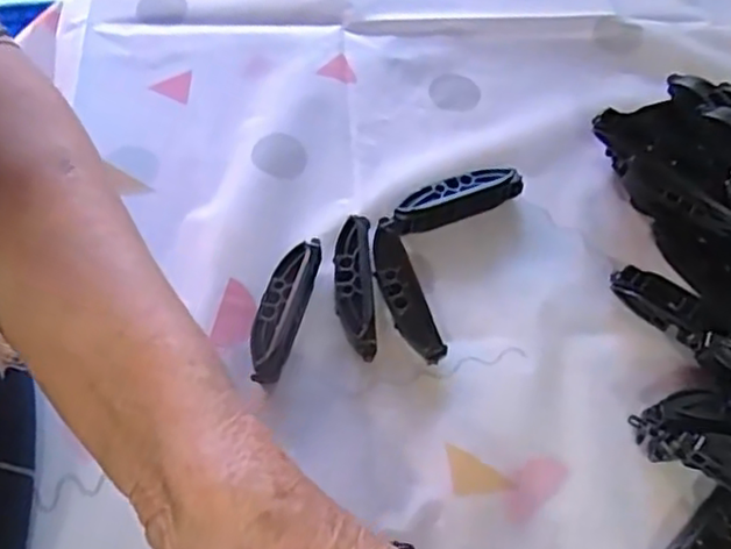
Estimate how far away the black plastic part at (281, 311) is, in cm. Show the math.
Edges: (313, 238), (261, 383)
Actual span ≈ 7.8 cm
Span in the image = sqrt((313 - 261)^2 + (383 - 238)^2) = 154 px
Focal length ≈ 750 px
Depth = focal length * actual span / span in the image = 750 * 7.8 / 154 = 38.0 cm
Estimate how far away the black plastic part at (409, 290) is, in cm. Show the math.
Edges: (377, 225), (436, 363)
Actual span ≈ 7.7 cm
Span in the image = sqrt((436 - 377)^2 + (363 - 225)^2) = 150 px
Depth = focal length * actual span / span in the image = 750 * 7.7 / 150 = 38.5 cm
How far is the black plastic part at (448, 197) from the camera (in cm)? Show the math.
Edges: (389, 224), (521, 178)
Actual span ≈ 7.9 cm
Span in the image = sqrt((521 - 389)^2 + (224 - 178)^2) = 140 px
Depth = focal length * actual span / span in the image = 750 * 7.9 / 140 = 42.3 cm
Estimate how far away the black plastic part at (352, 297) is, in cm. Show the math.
Edges: (354, 215), (363, 360)
Actual span ≈ 7.5 cm
Span in the image = sqrt((363 - 354)^2 + (360 - 215)^2) = 145 px
Depth = focal length * actual span / span in the image = 750 * 7.5 / 145 = 38.8 cm
